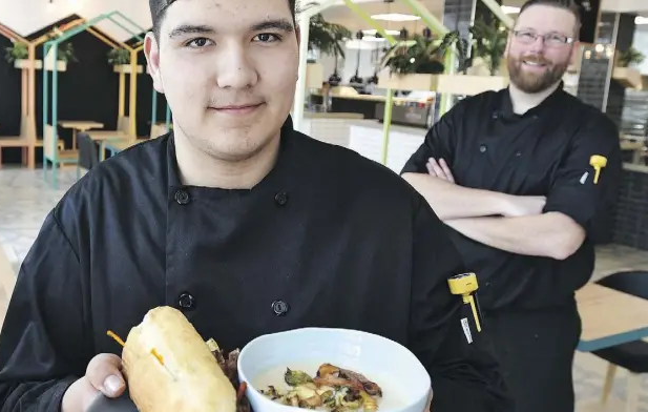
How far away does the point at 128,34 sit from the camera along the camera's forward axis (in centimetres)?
1175

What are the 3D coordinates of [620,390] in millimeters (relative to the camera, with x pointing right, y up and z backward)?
(1765, -1099, -4140)

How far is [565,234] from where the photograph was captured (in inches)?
86.7

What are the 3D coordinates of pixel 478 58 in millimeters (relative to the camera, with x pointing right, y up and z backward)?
(823, 787, -3705)

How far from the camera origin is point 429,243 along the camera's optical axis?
3.94ft

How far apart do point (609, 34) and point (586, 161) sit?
6644 mm

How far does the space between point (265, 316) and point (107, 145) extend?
8457 millimetres

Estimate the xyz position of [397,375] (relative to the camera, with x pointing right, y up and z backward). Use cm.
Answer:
(10, -23, -94)

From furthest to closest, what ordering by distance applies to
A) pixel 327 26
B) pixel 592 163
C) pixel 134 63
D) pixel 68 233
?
pixel 134 63
pixel 327 26
pixel 592 163
pixel 68 233

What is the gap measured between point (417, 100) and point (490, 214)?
6.38 metres

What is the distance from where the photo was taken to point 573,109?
7.76 feet

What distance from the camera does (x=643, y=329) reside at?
108 inches

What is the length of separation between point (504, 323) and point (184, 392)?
177 centimetres

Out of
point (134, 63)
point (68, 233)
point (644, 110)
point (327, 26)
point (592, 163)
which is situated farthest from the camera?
point (134, 63)

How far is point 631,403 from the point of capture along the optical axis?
3.25m

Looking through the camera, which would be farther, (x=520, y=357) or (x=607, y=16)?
(x=607, y=16)

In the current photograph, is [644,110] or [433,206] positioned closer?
[433,206]

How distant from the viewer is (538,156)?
93.5 inches

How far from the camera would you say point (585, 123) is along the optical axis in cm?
232

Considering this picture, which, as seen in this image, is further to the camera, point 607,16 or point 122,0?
point 122,0

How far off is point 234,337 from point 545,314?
156 cm

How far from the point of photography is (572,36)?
2.36m

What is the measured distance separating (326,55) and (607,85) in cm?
509
